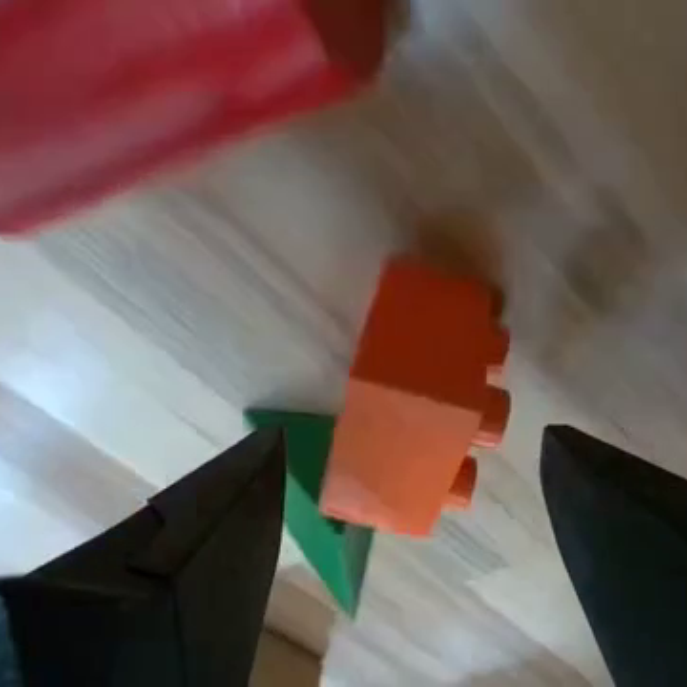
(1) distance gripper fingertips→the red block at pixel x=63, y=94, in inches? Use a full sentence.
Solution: Measured from the fingertips, the red block at pixel x=63, y=94 is 3.0 in away.
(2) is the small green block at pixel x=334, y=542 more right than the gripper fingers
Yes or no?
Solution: No
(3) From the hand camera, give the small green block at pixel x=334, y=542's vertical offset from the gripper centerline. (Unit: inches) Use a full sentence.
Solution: In end-effector coordinates, the vertical delta from the gripper's pointing axis to the small green block at pixel x=334, y=542 is 0.9 in down.
